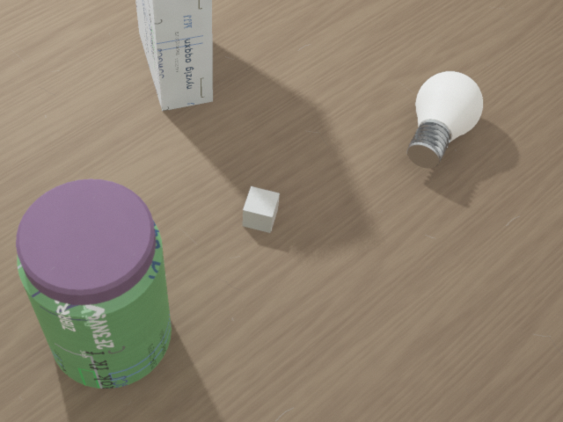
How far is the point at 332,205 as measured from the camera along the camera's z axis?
22.87 inches

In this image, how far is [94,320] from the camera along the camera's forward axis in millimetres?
410

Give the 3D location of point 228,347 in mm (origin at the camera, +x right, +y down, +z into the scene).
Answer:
(-34, 88, 514)

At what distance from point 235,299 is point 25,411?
0.148 metres

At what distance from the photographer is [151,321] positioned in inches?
17.65

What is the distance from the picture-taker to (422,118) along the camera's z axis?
59.1 cm

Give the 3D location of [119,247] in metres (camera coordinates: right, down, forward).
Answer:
(-0.082, 0.019, 0.406)

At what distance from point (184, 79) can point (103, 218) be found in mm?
209

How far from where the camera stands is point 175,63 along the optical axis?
580 mm

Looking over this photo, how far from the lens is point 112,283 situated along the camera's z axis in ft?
1.296

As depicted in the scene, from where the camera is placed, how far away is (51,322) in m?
0.421

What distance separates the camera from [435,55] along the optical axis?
0.671 meters

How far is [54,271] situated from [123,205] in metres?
0.050

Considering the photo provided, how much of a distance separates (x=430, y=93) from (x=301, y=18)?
0.154 meters

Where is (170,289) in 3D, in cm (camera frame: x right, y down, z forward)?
(-7.4, 5.3, 53.4)

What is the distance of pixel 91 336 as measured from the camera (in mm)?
424

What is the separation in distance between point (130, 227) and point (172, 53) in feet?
0.652

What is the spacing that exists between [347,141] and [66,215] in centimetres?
26.3
